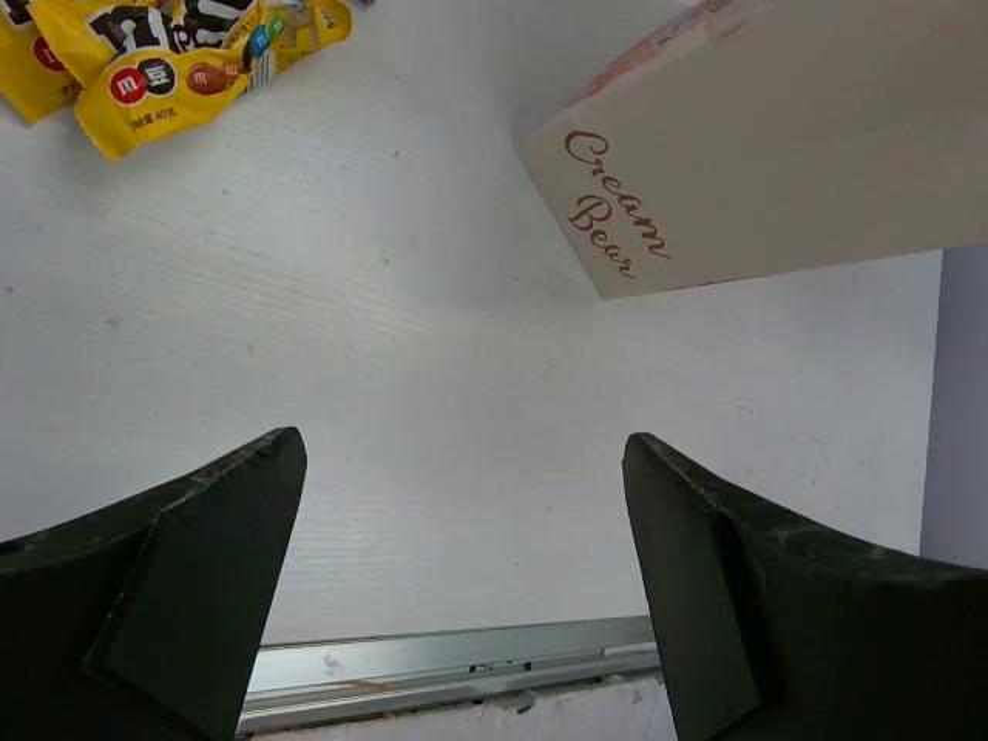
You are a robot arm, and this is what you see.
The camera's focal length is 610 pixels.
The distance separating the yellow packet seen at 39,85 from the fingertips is 21.2cm.
